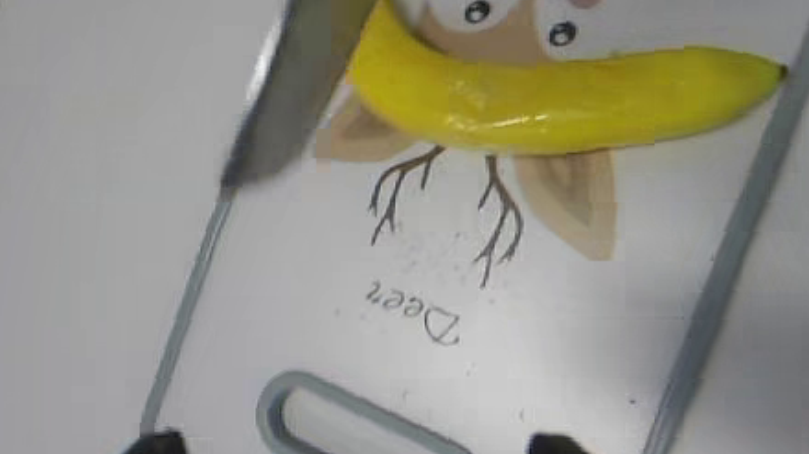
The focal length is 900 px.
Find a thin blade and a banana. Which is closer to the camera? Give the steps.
Thin blade: at (317, 65), depth ≈ 41.6 cm
Banana: at (558, 107), depth ≈ 34.1 cm
Comparison: 34.1 < 41.6
Closer to the camera: banana
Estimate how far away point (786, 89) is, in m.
0.341
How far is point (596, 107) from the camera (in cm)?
33.6
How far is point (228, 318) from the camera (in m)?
0.426
